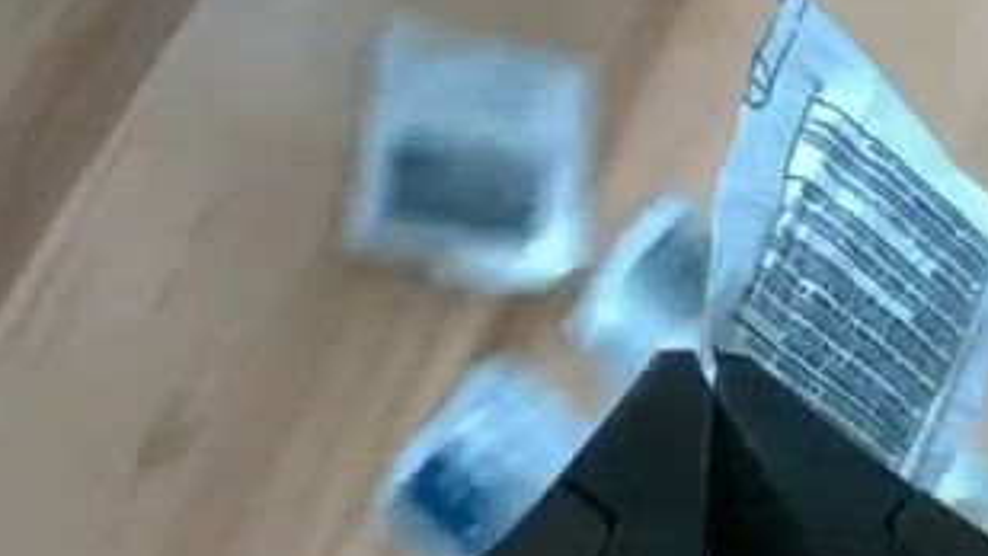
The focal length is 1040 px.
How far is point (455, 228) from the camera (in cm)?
23.0
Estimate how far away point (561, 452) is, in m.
0.236
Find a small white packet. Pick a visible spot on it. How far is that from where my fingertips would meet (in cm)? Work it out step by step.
Where the fingertips would meet: at (701, 419), depth ≈ 11.0 cm
Small white packet: at (474, 145), depth ≈ 23.5 cm
Ahead = object depth - fingertip depth = 23.5 - 11.0 = 12.5 cm
Right of the fingertips ≈ -4.0 cm
Down from the fingertips ≈ -4.0 cm
Distance = √(ahead² + right² + down²) = √(12.5² + (-4.0)² + (-4.0)²) = 13.7 cm
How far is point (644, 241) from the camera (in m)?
0.255
